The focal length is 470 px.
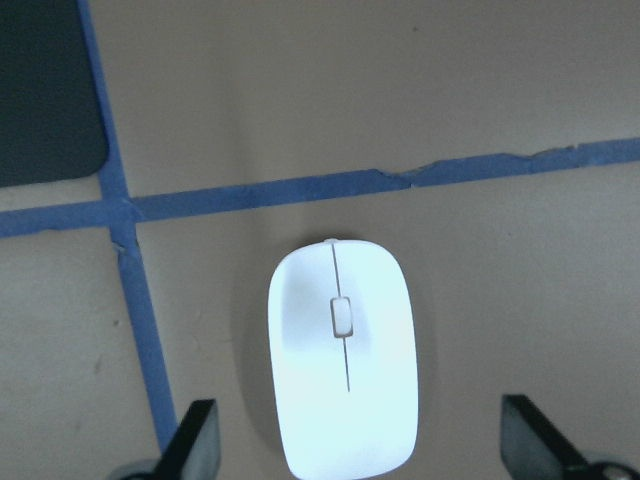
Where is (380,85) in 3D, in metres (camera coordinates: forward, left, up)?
(0.177, -0.022, 0.059)

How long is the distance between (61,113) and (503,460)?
7.50 inches

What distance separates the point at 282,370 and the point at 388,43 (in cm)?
13.0

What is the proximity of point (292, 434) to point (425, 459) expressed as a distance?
0.077m

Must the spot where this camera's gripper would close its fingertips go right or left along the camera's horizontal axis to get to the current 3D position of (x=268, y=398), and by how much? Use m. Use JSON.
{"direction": "left", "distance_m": 0.036}

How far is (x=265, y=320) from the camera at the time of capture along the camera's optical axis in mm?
198

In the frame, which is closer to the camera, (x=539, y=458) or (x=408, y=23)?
(x=539, y=458)

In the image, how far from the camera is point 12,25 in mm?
159

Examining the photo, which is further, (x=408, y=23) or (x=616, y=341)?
(x=616, y=341)

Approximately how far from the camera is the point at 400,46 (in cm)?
17.4

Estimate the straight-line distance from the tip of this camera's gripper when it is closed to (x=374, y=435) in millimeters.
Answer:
42

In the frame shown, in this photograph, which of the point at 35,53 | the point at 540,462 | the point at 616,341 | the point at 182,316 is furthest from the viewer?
the point at 616,341

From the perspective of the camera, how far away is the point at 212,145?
0.579 feet

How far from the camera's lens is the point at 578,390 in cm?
22.3

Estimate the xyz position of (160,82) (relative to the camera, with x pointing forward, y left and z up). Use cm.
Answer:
(16.9, 5.9, 5.7)

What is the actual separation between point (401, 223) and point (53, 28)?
5.74 inches

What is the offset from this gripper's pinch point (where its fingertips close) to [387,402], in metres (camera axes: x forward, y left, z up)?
(0.028, -0.015, -0.008)

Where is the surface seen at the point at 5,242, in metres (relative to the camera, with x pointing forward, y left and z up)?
(0.178, 0.122, -0.001)

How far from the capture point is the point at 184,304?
0.192 metres

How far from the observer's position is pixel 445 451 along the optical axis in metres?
0.224

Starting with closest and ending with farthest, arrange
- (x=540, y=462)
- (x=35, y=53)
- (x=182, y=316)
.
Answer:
(x=540, y=462), (x=35, y=53), (x=182, y=316)

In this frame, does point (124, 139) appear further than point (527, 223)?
No

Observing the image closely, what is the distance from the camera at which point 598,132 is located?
19.0 cm

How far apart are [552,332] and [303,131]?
0.145 meters

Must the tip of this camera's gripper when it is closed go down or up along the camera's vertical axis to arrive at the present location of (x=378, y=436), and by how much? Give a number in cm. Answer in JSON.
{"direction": "down", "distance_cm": 2.4}

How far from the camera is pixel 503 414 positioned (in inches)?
5.60

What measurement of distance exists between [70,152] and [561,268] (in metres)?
0.206
